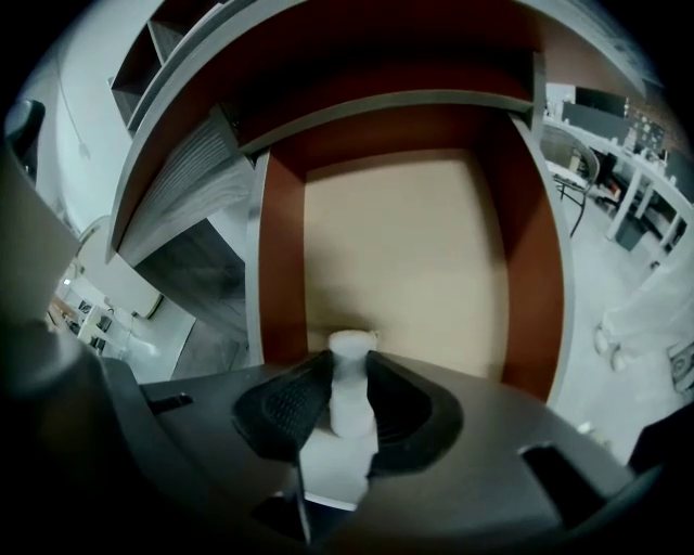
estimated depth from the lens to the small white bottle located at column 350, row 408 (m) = 0.11
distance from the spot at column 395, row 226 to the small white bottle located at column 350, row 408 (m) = 0.15
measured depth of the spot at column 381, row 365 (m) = 0.09
